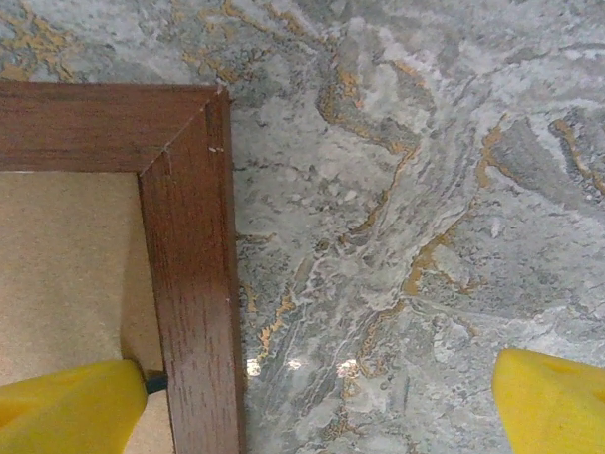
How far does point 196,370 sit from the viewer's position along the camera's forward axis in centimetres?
8.5

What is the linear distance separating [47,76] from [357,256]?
3.00 inches

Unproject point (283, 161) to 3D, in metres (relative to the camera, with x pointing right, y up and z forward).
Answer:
(-0.004, 0.015, 0.086)

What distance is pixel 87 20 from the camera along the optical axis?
0.243ft

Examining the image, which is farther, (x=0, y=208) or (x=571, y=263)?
(x=571, y=263)

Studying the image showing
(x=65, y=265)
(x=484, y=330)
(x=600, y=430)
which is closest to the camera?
(x=600, y=430)

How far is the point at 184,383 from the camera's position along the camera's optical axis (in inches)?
3.38

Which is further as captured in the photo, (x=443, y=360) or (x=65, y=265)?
(x=443, y=360)

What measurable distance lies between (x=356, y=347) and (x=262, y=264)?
3.5 centimetres

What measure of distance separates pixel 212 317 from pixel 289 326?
0.026 metres

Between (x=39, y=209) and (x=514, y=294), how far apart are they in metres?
0.114

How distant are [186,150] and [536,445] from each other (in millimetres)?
90

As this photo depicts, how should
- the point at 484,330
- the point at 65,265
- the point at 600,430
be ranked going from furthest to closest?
the point at 484,330 → the point at 65,265 → the point at 600,430

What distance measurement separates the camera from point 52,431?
0.222ft

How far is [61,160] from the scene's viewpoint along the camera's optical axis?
0.224 ft

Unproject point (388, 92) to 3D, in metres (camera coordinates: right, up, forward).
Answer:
(0.018, 0.029, 0.083)

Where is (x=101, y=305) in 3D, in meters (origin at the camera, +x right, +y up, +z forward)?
(-0.044, -0.017, 0.085)

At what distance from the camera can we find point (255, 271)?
0.311 ft

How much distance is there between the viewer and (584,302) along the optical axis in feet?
0.347

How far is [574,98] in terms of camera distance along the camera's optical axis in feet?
0.284

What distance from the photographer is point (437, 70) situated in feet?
0.270
